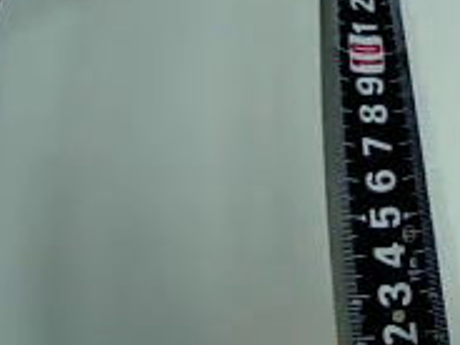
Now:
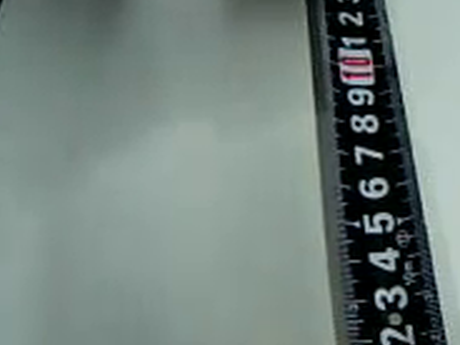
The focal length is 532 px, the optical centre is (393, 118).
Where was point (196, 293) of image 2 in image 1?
[207, 55]
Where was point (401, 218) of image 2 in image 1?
out of view
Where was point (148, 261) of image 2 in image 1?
[170, 36]
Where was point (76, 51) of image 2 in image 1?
out of view
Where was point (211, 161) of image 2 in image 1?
out of view
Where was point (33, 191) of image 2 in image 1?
out of view
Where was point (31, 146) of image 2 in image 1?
out of view
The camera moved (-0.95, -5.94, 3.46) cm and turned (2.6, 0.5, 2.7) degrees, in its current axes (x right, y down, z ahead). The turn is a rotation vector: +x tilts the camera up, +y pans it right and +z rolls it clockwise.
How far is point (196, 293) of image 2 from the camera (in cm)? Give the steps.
In image 1: (207, 55)
Lens distortion: too large to triangulate
Depth by eye ≈ 13.6 cm
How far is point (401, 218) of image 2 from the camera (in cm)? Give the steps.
In image 1: out of view, so can't triangulate
Depth by eye ≈ 13.1 cm
